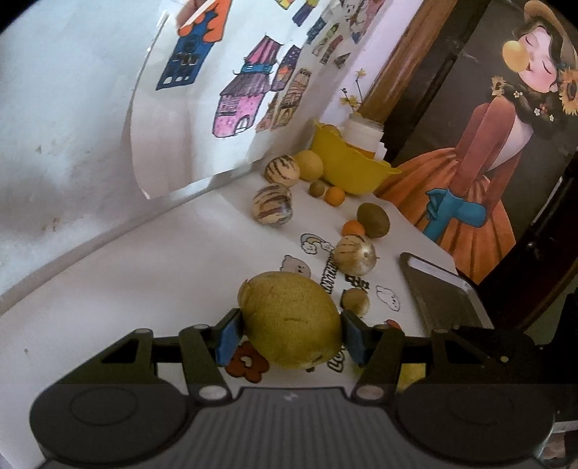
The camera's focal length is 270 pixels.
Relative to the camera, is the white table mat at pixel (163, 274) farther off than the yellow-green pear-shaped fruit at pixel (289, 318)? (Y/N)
Y.
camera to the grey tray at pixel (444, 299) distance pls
Approx. 15.1in.
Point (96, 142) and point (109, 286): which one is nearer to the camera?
Point (96, 142).
